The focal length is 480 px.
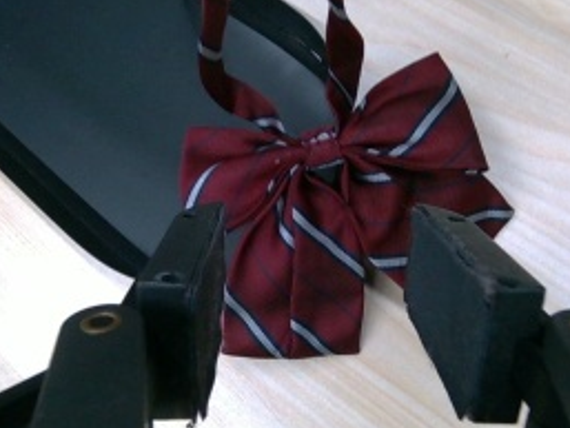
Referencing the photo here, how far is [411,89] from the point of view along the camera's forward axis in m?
0.20

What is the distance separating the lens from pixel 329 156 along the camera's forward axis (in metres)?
0.20

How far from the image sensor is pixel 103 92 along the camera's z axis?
0.28 metres

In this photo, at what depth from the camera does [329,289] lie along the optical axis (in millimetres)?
211

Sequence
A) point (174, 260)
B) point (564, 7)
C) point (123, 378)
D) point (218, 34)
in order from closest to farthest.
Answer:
1. point (123, 378)
2. point (174, 260)
3. point (218, 34)
4. point (564, 7)

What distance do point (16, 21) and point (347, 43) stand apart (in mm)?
241

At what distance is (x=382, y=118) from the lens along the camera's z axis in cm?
20.0

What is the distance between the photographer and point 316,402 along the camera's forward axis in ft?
0.73

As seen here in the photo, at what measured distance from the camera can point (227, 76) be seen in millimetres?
204

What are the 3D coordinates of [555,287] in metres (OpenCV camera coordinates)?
(0.119, 0.032, 0.217)

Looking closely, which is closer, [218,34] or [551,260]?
[218,34]

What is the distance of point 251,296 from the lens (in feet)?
0.69

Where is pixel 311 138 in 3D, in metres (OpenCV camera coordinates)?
(0.011, -0.031, 0.199)

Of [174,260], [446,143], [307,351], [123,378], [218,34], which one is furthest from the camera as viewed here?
[307,351]

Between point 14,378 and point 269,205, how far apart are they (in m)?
0.17

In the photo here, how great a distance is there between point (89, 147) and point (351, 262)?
16.5 centimetres

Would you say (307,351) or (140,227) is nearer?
(307,351)

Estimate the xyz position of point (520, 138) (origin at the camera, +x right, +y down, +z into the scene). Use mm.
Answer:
(113, -36, 233)

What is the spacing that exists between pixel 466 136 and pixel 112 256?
0.18 m

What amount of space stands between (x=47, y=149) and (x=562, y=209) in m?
0.27

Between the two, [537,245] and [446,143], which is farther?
[537,245]

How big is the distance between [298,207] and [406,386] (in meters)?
0.10

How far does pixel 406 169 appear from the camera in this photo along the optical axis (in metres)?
0.20
